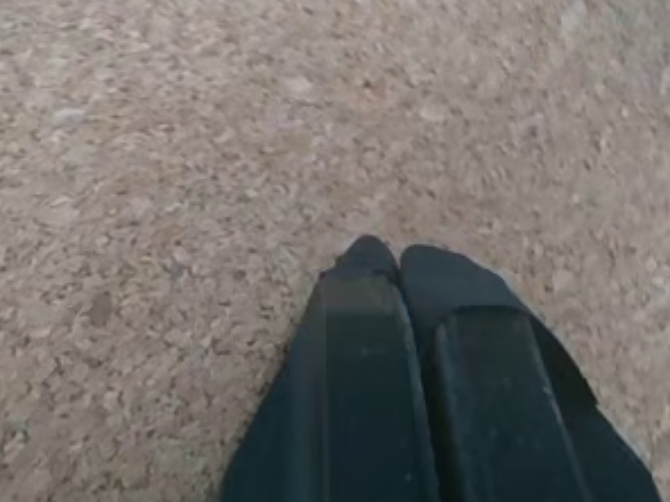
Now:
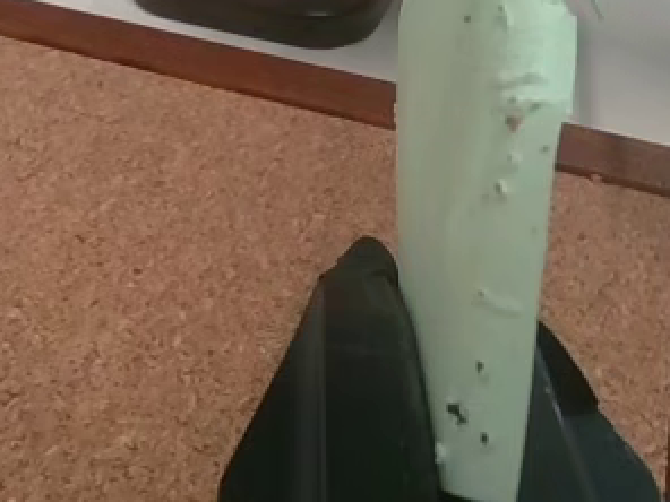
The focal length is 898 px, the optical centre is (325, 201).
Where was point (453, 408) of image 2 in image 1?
moved
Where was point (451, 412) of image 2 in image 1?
moved
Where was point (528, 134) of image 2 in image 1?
moved
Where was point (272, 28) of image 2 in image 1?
out of view
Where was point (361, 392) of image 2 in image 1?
on the gripper
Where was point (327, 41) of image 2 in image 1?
out of view
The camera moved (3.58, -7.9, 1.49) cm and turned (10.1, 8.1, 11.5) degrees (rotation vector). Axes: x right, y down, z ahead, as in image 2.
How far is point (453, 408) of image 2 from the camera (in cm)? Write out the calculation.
Match in image 1: it moved, so can't triangulate
Estimated depth ≈ 6.4 cm
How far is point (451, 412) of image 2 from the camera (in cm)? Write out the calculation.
Match in image 1: it moved, so can't triangulate
Estimated depth ≈ 6.4 cm
